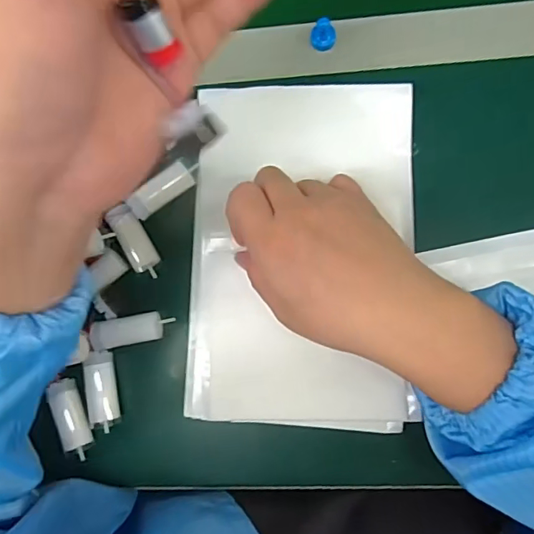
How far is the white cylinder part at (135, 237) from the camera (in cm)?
35.5
